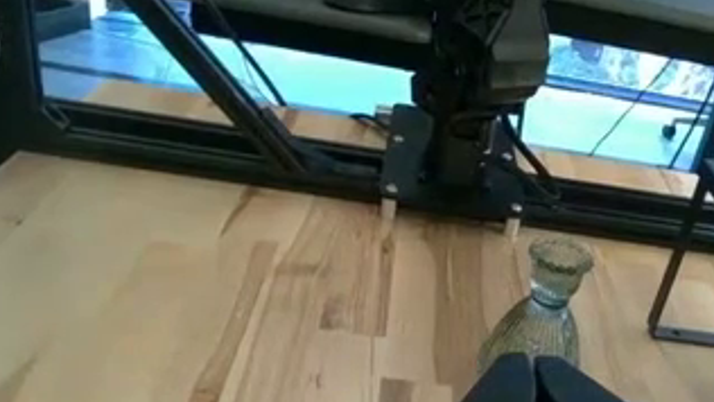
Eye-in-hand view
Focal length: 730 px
**Question:** Give me the depth of the spot at pixel (57, 150).
[A] 648 millimeters
[B] 1348 millimeters
[C] 2805 millimeters
**Answer:** A

**Question:** Quick check: how far is the spot at pixel (588, 371) from the spot at pixel (57, 150)?
[A] 460 millimeters
[B] 211 millimeters
**Answer:** A

**Question:** Of the two, the spot at pixel (236, 387) and the spot at pixel (68, 100), which one is farther back?
[A] the spot at pixel (236, 387)
[B] the spot at pixel (68, 100)
**Answer:** B

